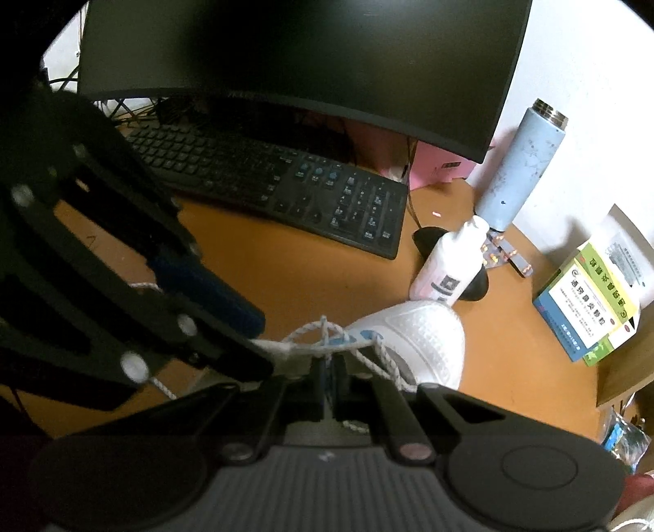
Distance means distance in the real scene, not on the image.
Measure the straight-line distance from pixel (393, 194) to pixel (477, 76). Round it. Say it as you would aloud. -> Seven inches.
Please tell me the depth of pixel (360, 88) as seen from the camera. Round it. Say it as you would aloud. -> Ten inches.
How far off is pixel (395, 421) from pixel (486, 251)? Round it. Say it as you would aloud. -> Fifteen inches.
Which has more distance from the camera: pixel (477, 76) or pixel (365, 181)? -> Pixel (365, 181).
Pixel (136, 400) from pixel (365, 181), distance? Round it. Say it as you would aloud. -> Thirteen inches.
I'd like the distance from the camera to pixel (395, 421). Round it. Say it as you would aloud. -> Three inches.
